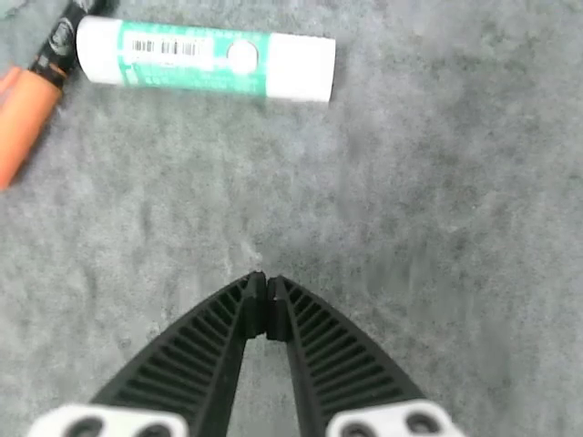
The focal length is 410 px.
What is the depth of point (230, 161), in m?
0.14
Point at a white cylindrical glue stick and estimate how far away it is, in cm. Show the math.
Location: (204, 60)
Edge pixels: (77, 48), (332, 71)
Size in the image = √((332 − 77)² + (71 − 48)²) = 256 px
Real size ≈ 7.9 cm
Depth = focal length × real size ÷ size in the image = 410 × 7.9 ÷ 256 = 12.7 cm
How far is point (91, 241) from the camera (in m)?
0.14
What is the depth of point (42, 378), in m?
0.13
